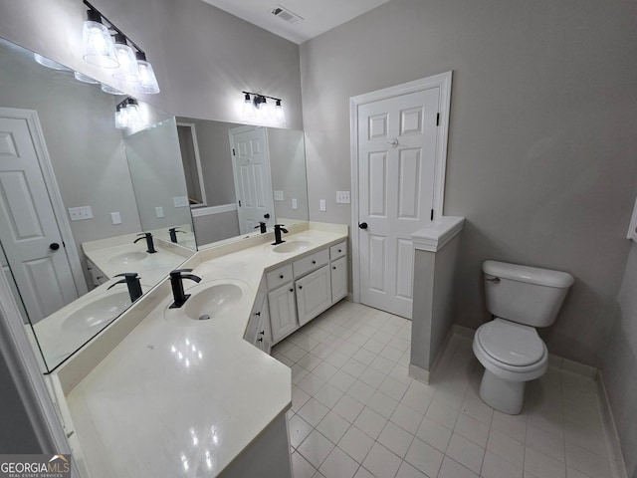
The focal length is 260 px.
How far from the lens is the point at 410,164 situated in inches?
84.1

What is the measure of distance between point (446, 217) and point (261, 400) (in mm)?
1850

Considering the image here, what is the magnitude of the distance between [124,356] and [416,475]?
1429 millimetres

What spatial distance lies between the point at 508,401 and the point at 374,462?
0.87m

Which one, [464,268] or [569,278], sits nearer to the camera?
[569,278]

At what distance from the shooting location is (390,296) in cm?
253

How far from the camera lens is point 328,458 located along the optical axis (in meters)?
1.33

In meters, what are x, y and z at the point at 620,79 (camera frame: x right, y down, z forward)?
(1.60, -0.85, 1.37)

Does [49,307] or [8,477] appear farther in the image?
[49,307]

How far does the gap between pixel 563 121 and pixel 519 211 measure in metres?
0.56

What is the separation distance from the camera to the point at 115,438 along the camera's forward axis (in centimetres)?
67

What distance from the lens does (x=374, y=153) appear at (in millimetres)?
2297

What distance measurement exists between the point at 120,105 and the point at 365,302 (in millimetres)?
2459

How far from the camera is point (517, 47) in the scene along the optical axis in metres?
1.58

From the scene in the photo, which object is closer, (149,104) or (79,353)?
(79,353)

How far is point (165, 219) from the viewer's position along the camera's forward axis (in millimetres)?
1568

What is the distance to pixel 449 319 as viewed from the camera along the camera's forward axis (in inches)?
82.7

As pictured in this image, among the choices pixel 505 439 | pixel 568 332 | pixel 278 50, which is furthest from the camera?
pixel 278 50

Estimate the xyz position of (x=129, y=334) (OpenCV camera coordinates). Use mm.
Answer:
(-822, 414, 1120)

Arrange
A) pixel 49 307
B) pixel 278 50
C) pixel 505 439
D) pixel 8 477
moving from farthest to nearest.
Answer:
1. pixel 278 50
2. pixel 505 439
3. pixel 49 307
4. pixel 8 477

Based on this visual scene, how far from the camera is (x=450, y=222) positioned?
6.11 feet

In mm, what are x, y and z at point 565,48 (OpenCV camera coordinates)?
(1401, -1080, 1456)

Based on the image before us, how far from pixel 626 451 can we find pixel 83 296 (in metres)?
2.42
